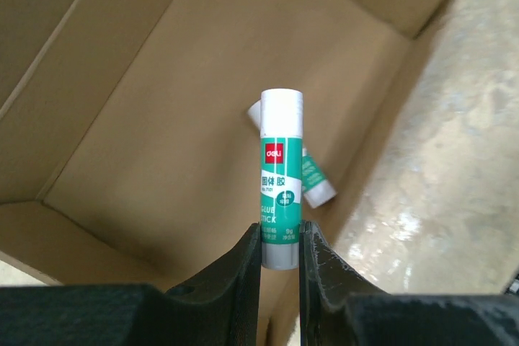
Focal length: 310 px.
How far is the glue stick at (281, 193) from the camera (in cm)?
13.4
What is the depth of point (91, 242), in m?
0.201
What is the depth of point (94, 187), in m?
0.215
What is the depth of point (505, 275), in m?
0.234
